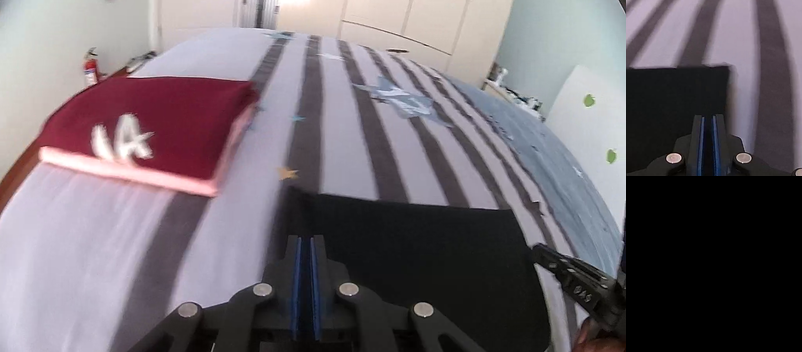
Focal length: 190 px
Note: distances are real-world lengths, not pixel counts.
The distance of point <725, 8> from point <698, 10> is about 4.8 cm.
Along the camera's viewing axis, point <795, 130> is 15.2 cm out.
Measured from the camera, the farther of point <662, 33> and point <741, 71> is point <662, 33>.
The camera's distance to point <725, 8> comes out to 30.5 cm.
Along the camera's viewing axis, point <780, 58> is 20.9 cm out.
